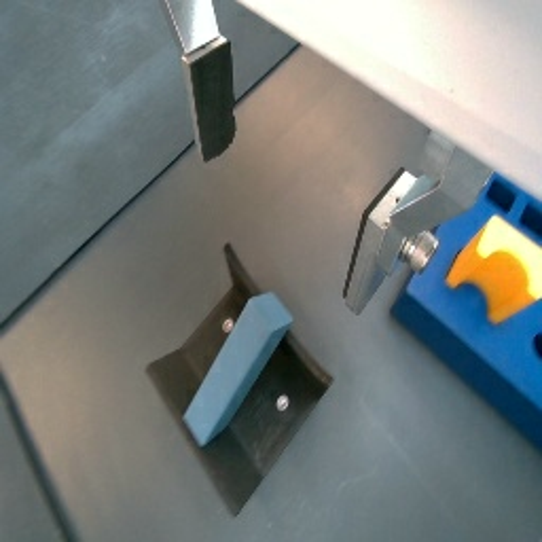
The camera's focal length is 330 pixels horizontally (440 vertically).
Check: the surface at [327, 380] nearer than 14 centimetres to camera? No.
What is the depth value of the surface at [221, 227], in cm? Approximately 36.8 centimetres.
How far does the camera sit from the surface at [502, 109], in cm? That's 5.3 centimetres.
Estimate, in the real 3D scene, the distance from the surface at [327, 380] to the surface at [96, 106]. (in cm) Around 31.3 centimetres.
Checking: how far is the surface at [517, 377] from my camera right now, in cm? I'd say 26.2 centimetres.
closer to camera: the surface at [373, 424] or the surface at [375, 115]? The surface at [373, 424], it seems.
